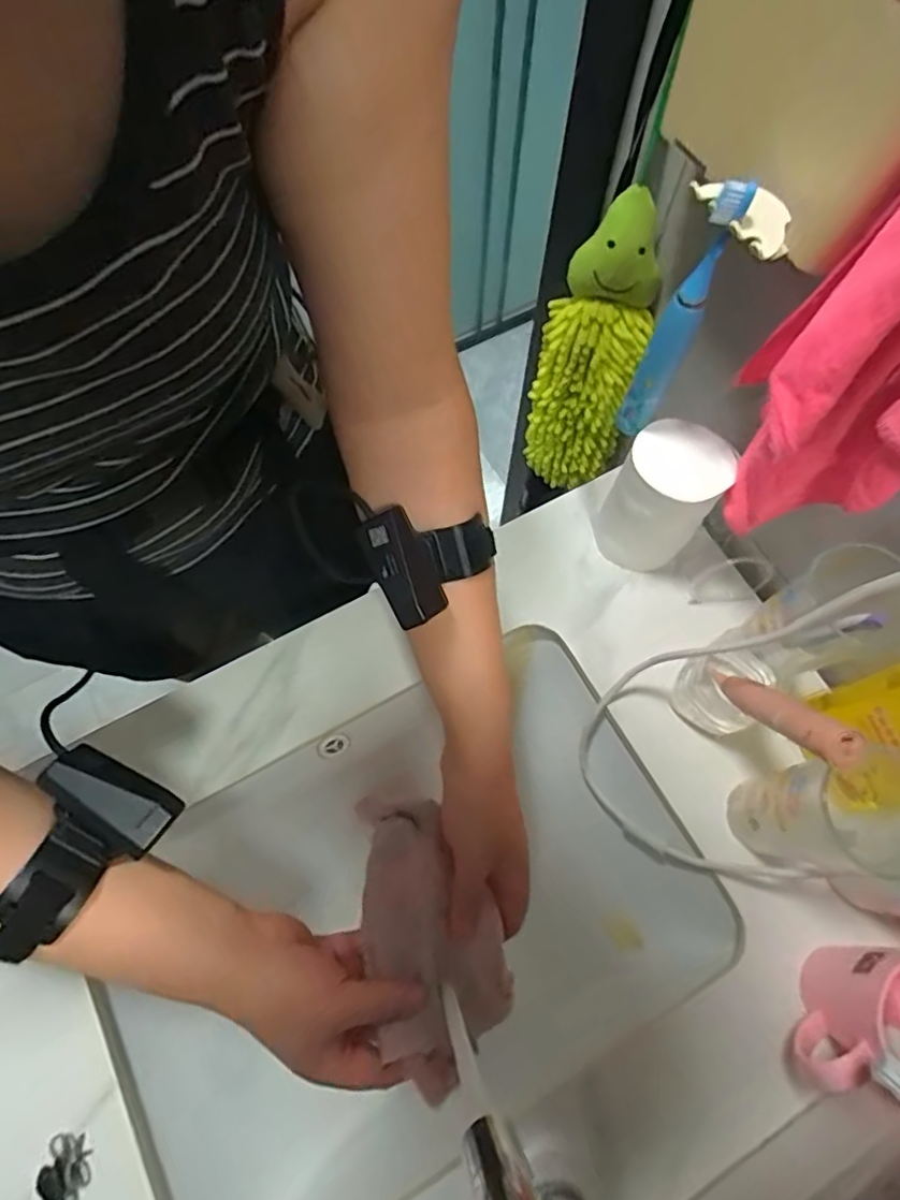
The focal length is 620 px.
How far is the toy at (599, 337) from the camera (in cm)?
60.7
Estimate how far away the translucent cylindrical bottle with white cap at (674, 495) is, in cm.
52.6
